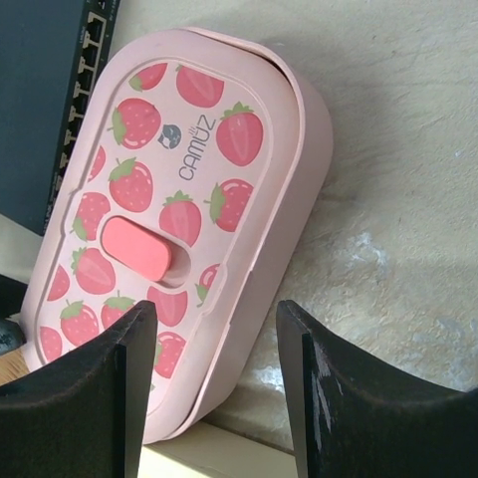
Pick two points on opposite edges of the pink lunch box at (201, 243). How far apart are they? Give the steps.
Actual size: about 11.3 cm
Opposite edges: (61, 183), (281, 277)
Size in the image = sqrt((281 - 61)^2 + (277 - 183)^2) = 239 px
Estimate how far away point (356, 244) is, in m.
0.194
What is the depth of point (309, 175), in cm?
16.9
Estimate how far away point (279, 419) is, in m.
0.219
